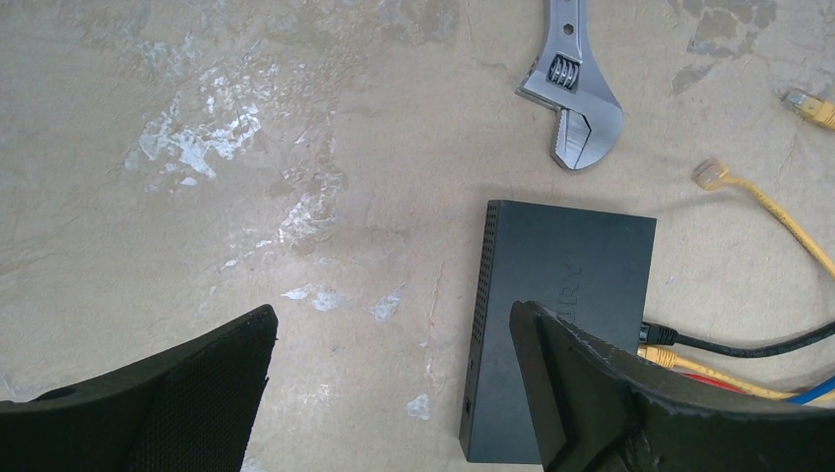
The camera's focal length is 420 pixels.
How far in the gripper's pointing direction does the yellow plug at (809, 107) lie beyond the fingertips? Use a full sentence.
The forward offset of the yellow plug at (809, 107) from the gripper's fingertips along the tool axis is 17.2 cm.
need to line the fingers up with the yellow plug at (809, 107), which way, left or right? Use a full sentence.
In this image, the yellow plug at (809, 107) sits on the gripper's right.
